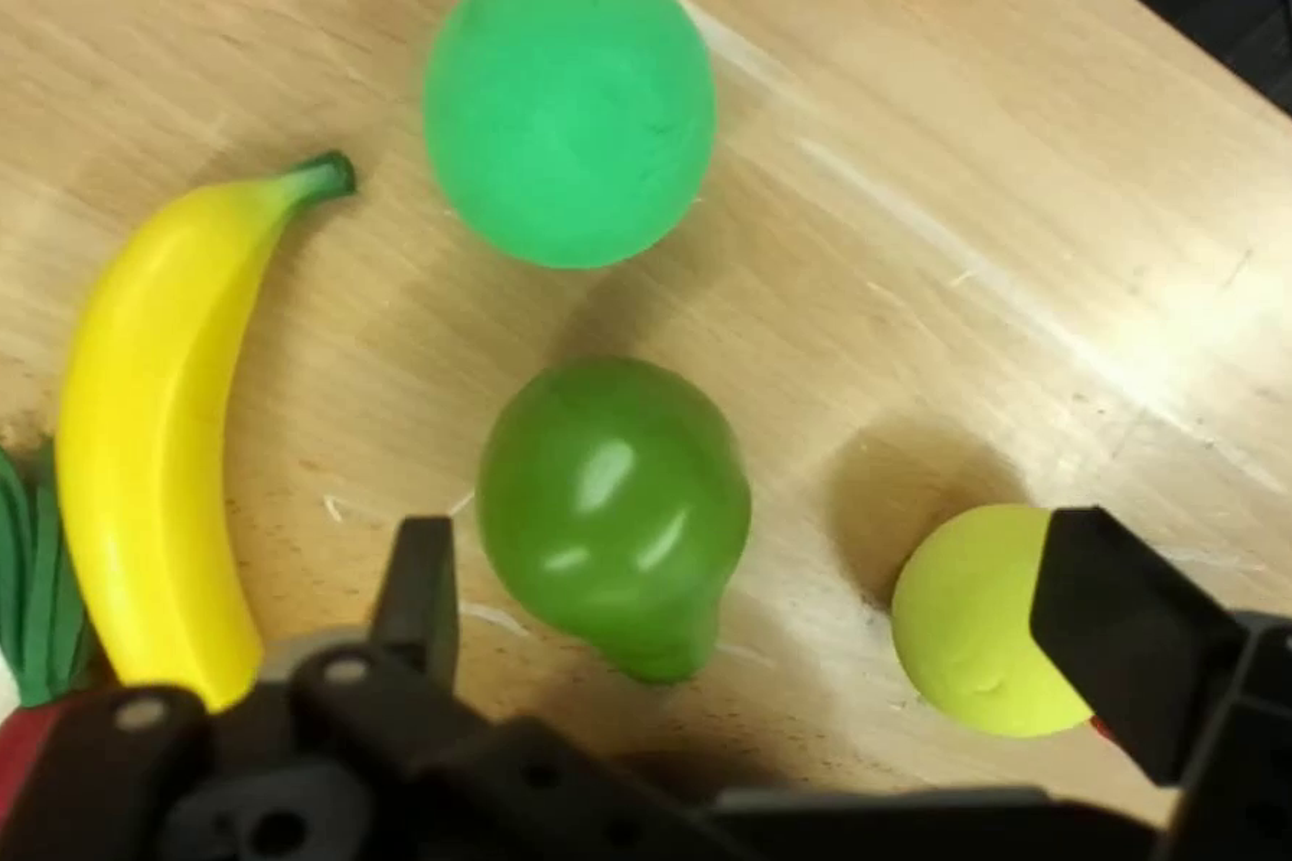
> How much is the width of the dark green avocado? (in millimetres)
roughly 63 mm
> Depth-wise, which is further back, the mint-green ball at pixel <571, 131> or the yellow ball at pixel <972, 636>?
the yellow ball
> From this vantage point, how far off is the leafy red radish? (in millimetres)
roughly 266 mm
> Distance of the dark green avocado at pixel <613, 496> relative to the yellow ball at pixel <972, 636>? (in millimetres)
roughly 98 mm
